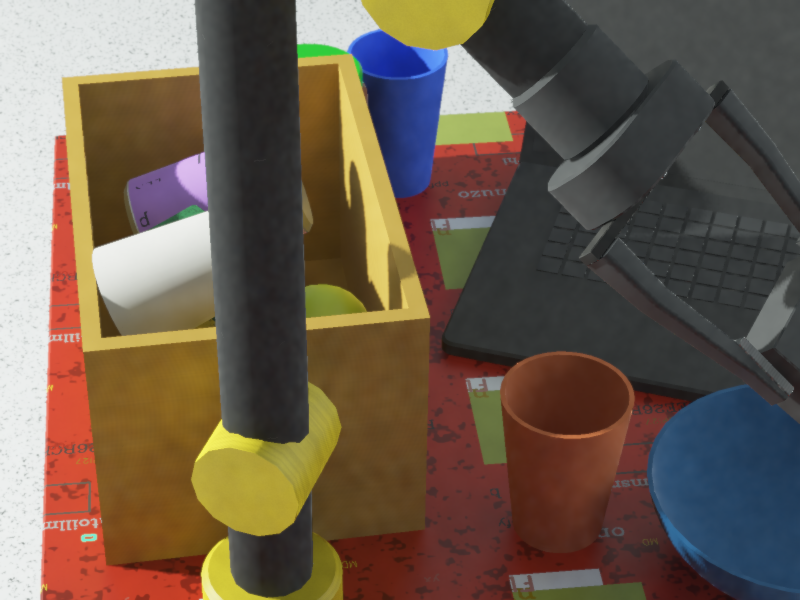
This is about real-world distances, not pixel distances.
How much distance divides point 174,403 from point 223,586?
11.2 cm

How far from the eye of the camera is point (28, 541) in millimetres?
2232

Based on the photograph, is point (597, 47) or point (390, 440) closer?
point (597, 47)

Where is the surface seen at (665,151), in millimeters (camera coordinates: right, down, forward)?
(122, -68, 937)

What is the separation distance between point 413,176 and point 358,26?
1.584 metres

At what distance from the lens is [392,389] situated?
1.216 meters

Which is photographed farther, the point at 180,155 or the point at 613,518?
the point at 180,155

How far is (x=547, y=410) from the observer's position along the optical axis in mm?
1284

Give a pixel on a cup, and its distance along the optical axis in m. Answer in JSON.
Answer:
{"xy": [558, 465], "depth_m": 1.219}

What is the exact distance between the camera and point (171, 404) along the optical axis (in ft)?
3.918

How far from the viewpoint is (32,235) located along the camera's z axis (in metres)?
2.681

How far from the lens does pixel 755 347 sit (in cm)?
97.0

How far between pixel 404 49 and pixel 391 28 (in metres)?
0.632

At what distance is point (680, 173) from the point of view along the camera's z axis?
5.161 feet

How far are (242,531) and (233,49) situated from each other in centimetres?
30.8

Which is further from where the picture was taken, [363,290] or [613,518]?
[363,290]

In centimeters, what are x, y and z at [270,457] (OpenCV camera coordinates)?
(-7.1, 8.6, 111.5)

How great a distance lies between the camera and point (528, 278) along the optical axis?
1.481 metres
